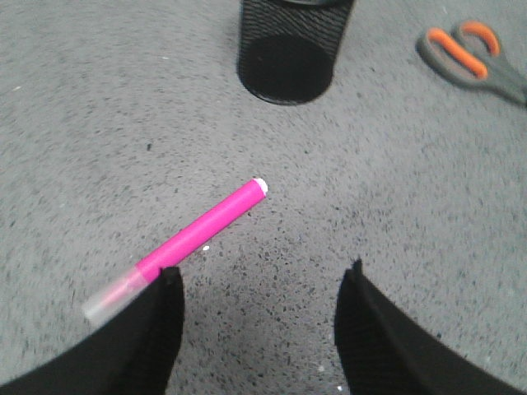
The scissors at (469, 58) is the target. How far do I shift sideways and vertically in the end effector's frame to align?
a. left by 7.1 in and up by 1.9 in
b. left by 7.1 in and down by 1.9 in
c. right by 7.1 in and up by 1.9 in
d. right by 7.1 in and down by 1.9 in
c
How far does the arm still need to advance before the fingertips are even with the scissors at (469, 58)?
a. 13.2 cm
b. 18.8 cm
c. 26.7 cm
c
